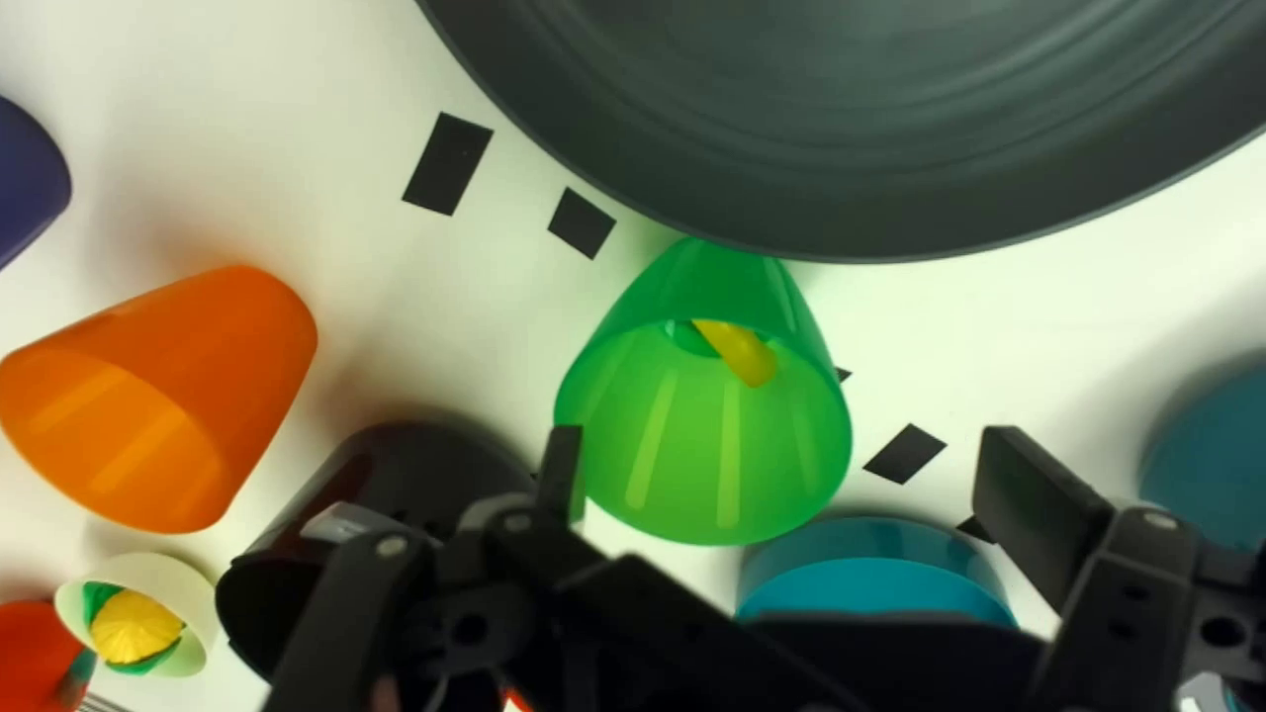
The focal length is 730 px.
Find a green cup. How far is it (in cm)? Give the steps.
Location: (691, 444)
Opposite edges: (674, 541), (749, 253)
Apparent size = sqrt((749 - 674)^2 + (541 - 253)^2) = 298 px
Physical size ≈ 8.9 cm
Depth = focal length * physical size / apparent size = 730 * 8.9 / 298 = 21.8 cm
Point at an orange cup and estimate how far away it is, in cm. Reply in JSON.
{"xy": [222, 366], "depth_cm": 23.6}
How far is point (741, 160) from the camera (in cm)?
21.2
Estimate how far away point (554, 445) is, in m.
0.144
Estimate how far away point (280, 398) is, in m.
0.263
